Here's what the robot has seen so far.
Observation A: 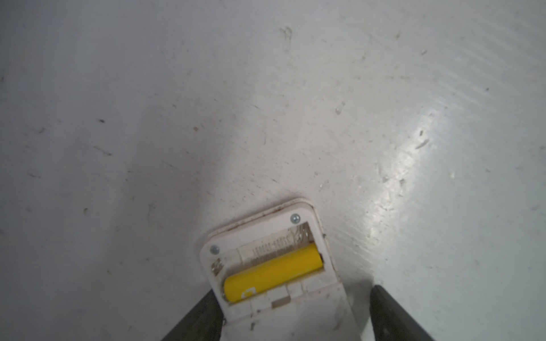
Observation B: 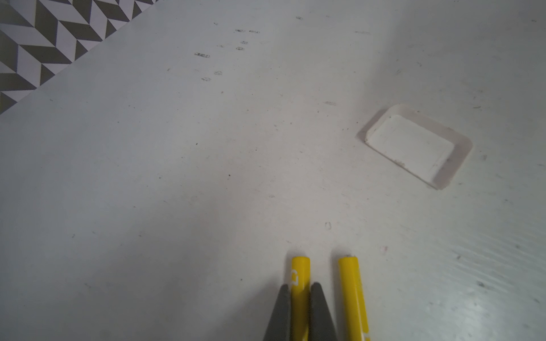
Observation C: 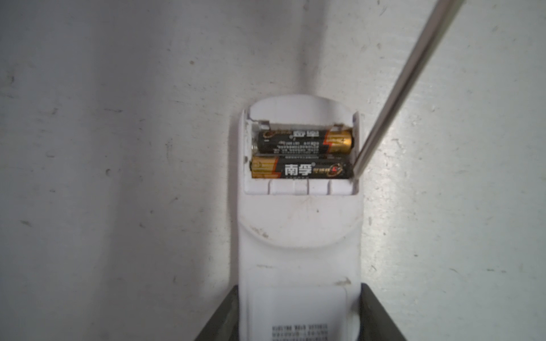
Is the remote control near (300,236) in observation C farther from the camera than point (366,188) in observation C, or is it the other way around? Point (366,188) in observation C, by depth.
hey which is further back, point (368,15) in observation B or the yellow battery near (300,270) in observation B That would be point (368,15) in observation B.
